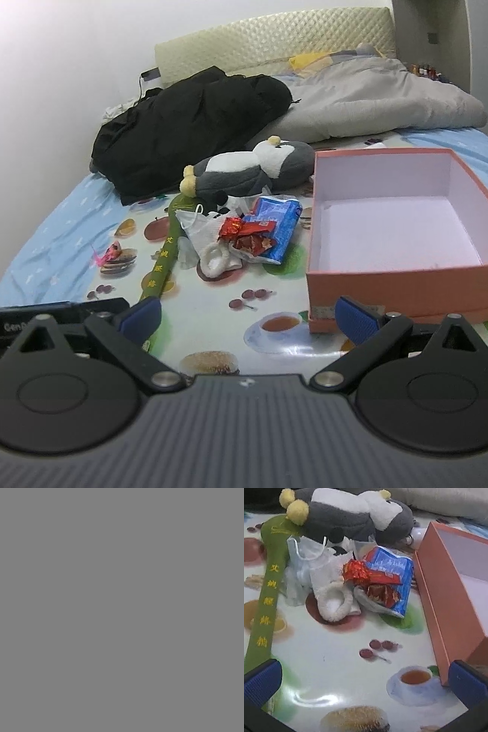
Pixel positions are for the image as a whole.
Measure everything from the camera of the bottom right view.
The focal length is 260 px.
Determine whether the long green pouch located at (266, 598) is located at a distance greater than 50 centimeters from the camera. No
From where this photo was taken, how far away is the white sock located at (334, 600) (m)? The depth of the white sock located at (334, 600) is 0.44 meters.
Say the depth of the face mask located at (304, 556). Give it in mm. The distance between the lens and the face mask located at (304, 556) is 419 millimeters.
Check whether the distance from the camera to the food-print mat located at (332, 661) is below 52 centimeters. Yes
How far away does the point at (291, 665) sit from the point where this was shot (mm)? The z-distance from the camera to the point at (291, 665) is 352 millimeters.
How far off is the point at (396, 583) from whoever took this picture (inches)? From the viewpoint of this photo, the point at (396, 583) is 18 inches away.
